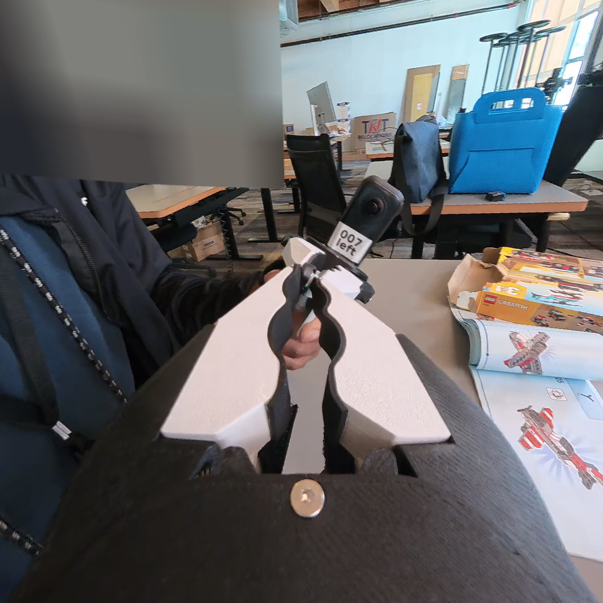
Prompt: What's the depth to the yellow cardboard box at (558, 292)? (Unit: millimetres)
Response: 417 millimeters.

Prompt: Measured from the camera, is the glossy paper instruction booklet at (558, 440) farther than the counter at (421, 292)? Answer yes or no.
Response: No.

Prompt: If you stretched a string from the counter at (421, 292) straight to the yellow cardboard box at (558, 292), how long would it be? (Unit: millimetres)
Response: 197 millimeters.

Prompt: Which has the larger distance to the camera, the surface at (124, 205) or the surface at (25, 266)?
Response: The surface at (124, 205).

